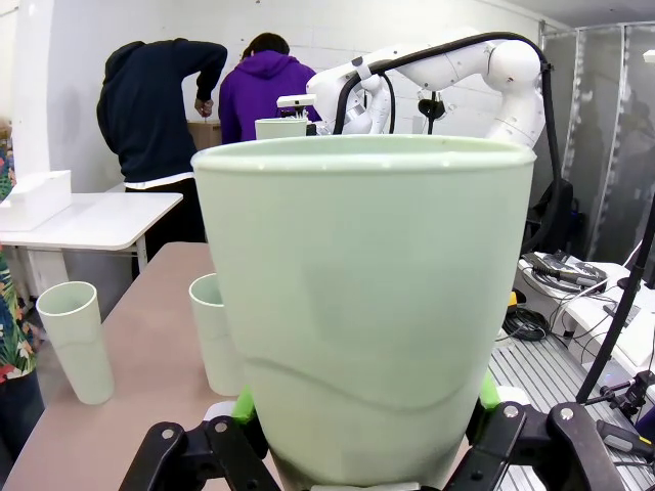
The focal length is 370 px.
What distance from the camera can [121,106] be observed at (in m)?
1.318

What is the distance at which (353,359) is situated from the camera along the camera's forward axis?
70 mm

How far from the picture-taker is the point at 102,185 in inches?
79.25

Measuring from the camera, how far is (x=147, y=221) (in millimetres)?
1135

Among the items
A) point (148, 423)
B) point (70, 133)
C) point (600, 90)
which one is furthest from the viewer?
point (600, 90)

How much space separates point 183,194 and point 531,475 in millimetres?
1589

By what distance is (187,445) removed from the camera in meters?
0.089

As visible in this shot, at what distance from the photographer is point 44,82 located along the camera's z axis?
1.246m

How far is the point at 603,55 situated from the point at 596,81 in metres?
0.266

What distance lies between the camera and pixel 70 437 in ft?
1.173

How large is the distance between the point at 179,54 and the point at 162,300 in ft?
4.006

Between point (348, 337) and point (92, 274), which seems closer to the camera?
point (348, 337)

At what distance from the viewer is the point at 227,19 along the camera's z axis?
283.6 centimetres

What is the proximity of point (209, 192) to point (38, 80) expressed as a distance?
1973mm

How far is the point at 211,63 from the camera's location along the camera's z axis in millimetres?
1507

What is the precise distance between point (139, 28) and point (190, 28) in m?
0.819

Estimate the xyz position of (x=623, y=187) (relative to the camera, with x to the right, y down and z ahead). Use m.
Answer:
(2.450, -0.547, 2.372)

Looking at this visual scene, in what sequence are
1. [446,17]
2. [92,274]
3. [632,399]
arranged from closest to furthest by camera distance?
[632,399] < [92,274] < [446,17]

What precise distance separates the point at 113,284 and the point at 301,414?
101.60 inches

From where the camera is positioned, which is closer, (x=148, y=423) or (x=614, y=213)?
(x=148, y=423)

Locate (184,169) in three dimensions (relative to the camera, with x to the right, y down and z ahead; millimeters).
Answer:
(-660, -381, 1571)

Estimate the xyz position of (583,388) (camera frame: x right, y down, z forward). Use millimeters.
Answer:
(456, 243, 526)

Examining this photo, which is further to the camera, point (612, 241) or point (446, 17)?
point (446, 17)
